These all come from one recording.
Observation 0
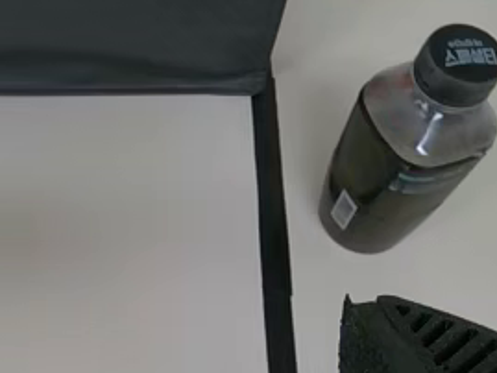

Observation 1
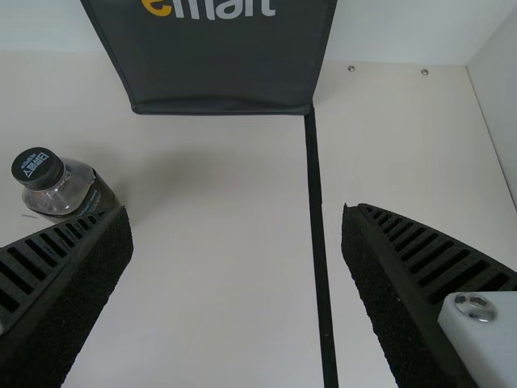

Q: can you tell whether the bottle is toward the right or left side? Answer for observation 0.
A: right
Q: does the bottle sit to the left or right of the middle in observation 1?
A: left
